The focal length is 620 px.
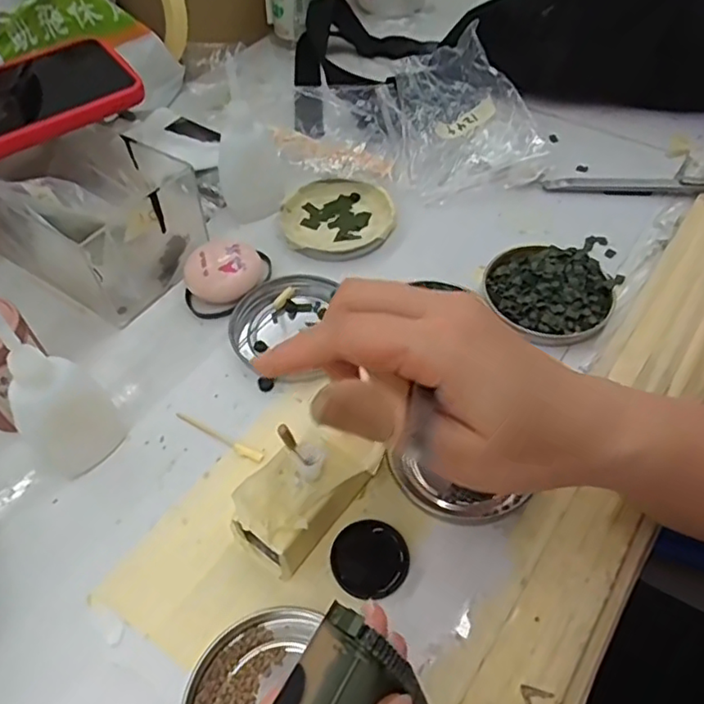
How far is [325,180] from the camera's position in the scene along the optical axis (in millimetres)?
461

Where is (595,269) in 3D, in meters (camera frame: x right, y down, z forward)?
(0.154, -0.052, 0.389)

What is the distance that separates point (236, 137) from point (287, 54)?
0.775 feet

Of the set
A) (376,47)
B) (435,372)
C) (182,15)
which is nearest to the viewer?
(435,372)

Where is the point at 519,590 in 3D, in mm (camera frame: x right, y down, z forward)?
(77, 109, 282)

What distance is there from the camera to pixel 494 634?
0.889 feet

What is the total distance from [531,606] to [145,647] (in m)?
0.174

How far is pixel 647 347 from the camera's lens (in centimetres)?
36.0

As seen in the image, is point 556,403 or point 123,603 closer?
point 556,403

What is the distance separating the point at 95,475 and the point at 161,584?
0.244 ft

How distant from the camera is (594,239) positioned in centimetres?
42.5

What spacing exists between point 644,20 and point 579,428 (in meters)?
0.482

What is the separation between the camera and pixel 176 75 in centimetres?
55.3

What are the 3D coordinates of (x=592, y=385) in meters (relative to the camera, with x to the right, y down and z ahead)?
(0.101, 0.014, 0.259)

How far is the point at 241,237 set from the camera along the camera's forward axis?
44.5cm

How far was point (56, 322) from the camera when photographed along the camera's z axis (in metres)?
0.396

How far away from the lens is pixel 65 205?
1.233ft

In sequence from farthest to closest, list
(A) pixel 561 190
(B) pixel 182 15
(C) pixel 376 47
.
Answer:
(C) pixel 376 47, (B) pixel 182 15, (A) pixel 561 190

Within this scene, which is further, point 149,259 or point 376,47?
point 376,47

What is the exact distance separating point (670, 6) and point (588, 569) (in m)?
0.474

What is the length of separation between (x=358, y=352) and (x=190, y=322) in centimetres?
19.4

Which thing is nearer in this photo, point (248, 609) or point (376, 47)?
point (248, 609)

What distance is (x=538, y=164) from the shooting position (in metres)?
0.451
